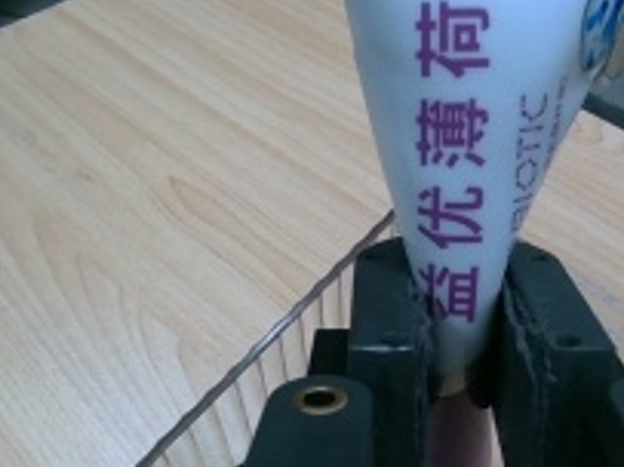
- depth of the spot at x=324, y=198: 31 centimetres
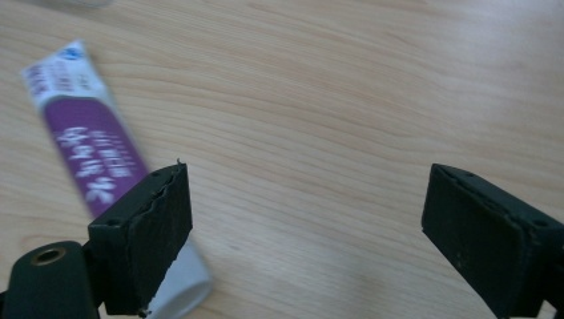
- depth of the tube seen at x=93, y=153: 13 centimetres
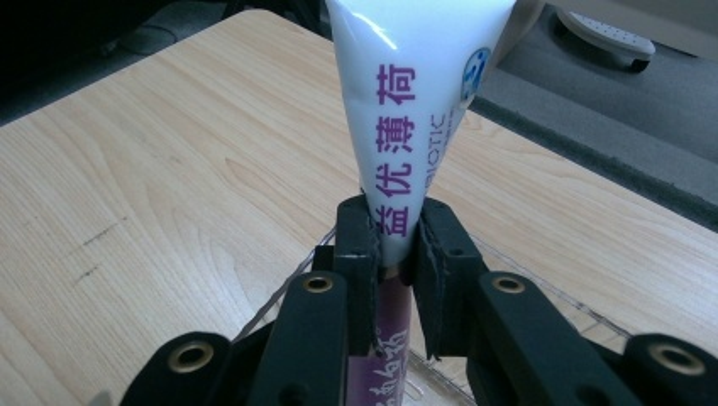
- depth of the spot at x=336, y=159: 29 centimetres
